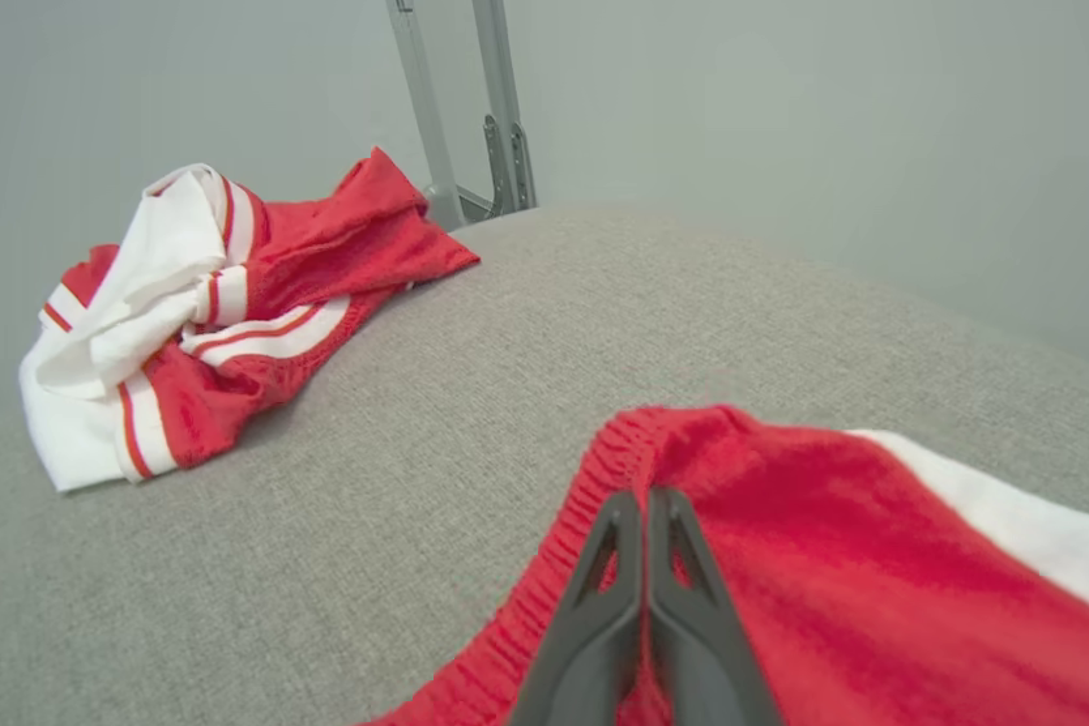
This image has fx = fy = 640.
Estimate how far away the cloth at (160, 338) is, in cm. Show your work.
Actual size ≈ 20.4 cm
Edge pixels: (32, 436), (392, 163)
Size in the image = √((392 − 32)² + (436 − 163)²) = 452 px
Depth = focal length × actual size ÷ size in the image = 640 × 20.4 ÷ 452 = 28.9 cm
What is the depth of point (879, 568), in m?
0.155
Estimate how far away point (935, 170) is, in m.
0.556
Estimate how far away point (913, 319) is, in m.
0.289
